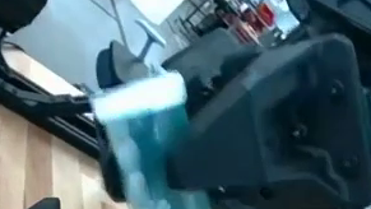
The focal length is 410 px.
Q: how far is it the held bottle seen at (160, 201) to the surface at (243, 101)
(in cm) No need to be exact.
A: 4 centimeters
Q: What's the distance from my viewpoint to the surface at (8, 0)? (in cm) No need to be exact.
A: 48 centimeters
Q: Depth comparison between the surface at (227, 208) and the surface at (300, 125): which is farther?
A: the surface at (300, 125)
Q: How much distance separates the camera from the held bottle seen at (160, 201)? (in cm) No need to be exact.
A: 12 centimeters
